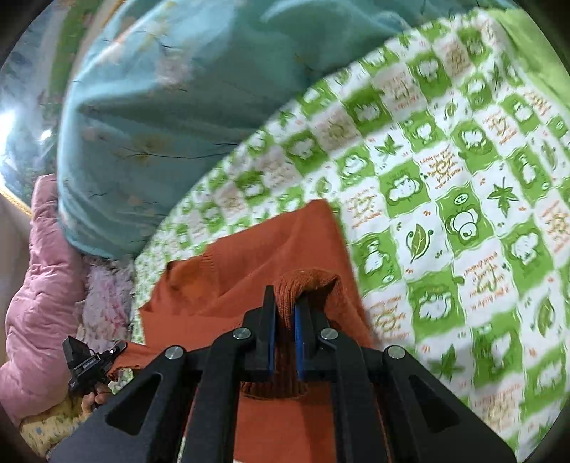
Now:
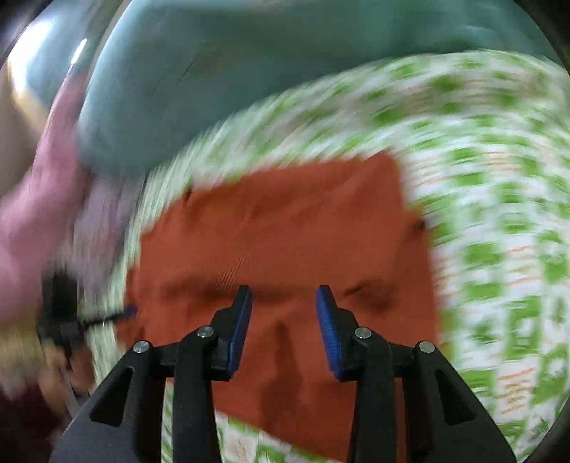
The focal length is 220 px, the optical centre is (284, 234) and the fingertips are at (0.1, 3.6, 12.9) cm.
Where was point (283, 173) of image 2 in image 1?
[237, 237]
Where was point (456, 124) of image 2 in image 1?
[387, 139]
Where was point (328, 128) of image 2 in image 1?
[263, 190]
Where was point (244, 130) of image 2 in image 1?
[194, 213]
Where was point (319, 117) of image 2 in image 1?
[251, 183]
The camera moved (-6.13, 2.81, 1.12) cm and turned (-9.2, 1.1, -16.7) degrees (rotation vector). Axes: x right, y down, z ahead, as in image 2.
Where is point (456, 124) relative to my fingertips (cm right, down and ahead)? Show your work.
Same point in image 1: (387, 139)
Lens distortion: too large to triangulate
Estimated depth ≈ 15.6 cm
Right of the camera ≈ 18.4 cm
Down from the camera ≈ -11.7 cm
Offset = (right, down, depth) − fingertips = (18.4, -11.7, 15.6) − (0.1, 3.6, 12.9) = (18.3, -15.3, 2.7) cm
Between the fingers? no
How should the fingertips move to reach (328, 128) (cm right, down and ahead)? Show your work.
Same point in image 1: (263, 190)
Lens distortion: too large to triangulate
Estimated depth ≈ 23.7 cm
Right of the camera ≈ 5.3 cm
Down from the camera ≈ -12.7 cm
Offset = (right, down, depth) − fingertips = (5.3, -12.7, 23.7) − (0.1, 3.6, 12.9) = (5.2, -16.3, 10.8) cm
Between the fingers? no
